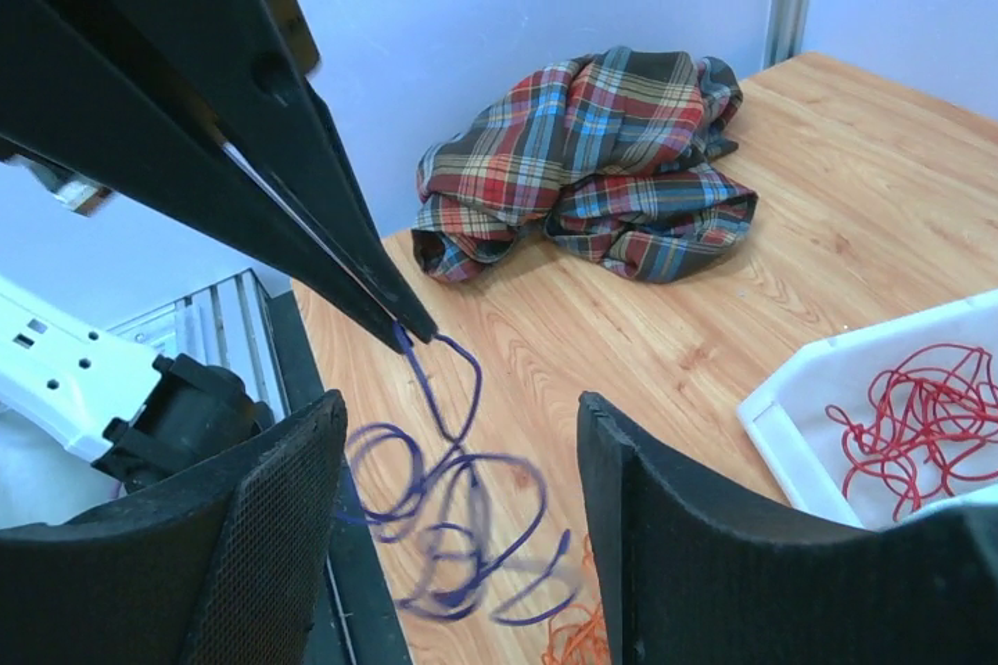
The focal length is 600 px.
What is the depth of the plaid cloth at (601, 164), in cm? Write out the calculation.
True span ≈ 27.5 cm
Opposite edges: (421, 163), (710, 165)
Span in the image = √((710 - 421)² + (165 - 163)²) = 289 px
Depth = focal length · true span / span in the image = 600 · 27.5 / 289 = 57.1 cm
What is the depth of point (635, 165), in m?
0.526
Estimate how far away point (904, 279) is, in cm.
48.2
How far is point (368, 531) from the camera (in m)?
0.448
